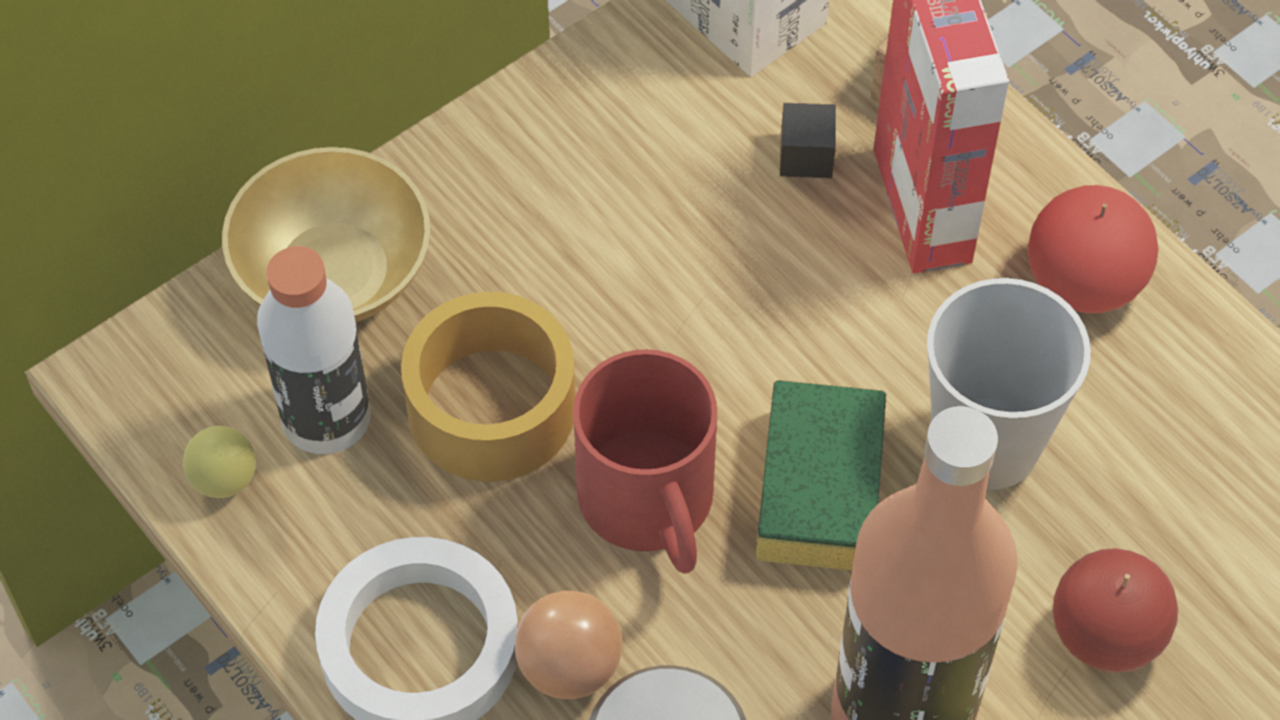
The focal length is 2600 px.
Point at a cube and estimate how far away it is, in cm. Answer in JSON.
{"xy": [807, 140], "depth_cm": 153.3}
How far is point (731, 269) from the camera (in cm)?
152.4
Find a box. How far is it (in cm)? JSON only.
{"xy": [939, 126], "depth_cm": 139.7}
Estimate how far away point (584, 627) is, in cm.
134.5
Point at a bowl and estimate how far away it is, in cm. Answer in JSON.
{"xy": [333, 220], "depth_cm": 153.6}
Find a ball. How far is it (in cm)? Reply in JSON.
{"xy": [219, 462], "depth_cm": 141.6}
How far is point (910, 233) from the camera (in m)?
1.507
